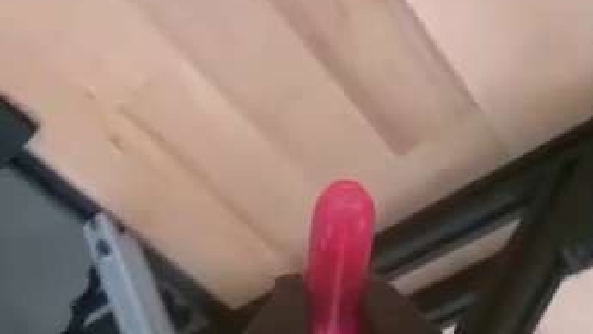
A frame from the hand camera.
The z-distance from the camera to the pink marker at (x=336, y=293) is 9.7 cm.
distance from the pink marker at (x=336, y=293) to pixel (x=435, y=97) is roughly 18.7 cm
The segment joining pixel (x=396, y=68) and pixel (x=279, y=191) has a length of 9.0 cm.
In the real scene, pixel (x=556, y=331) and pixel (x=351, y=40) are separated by 23.9 cm, point to point.
